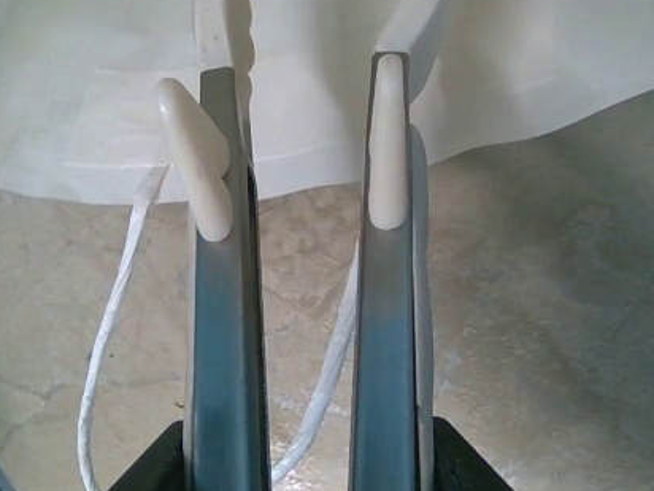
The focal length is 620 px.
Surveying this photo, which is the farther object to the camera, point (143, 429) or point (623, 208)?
point (143, 429)

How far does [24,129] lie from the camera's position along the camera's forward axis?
213mm

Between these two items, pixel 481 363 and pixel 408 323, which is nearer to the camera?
pixel 408 323

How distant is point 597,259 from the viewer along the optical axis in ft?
0.639

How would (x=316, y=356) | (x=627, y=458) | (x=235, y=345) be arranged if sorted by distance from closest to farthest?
(x=235, y=345) < (x=627, y=458) < (x=316, y=356)

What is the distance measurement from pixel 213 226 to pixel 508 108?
0.438 ft

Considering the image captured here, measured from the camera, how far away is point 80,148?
0.212 m

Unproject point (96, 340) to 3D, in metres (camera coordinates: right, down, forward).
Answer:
(-0.090, 0.037, 0.239)

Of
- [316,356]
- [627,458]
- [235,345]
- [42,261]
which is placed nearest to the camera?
[235,345]

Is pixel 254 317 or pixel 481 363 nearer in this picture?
pixel 254 317

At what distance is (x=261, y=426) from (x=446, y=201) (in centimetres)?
14.5

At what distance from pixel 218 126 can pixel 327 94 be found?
11.4cm

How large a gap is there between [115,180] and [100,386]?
0.266ft

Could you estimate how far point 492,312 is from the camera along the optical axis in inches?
7.87

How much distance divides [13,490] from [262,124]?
0.570 feet

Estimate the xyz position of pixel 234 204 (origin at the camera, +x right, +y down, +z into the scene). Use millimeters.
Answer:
(-14, -6, 95)

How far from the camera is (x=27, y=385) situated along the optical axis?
245 millimetres

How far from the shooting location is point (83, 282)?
248 millimetres

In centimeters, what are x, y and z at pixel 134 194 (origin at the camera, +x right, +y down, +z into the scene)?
(-6.8, -1.8, 21.4)

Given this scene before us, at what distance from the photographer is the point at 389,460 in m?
0.079

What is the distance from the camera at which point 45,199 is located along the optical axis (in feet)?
0.863

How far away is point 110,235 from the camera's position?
0.249 metres
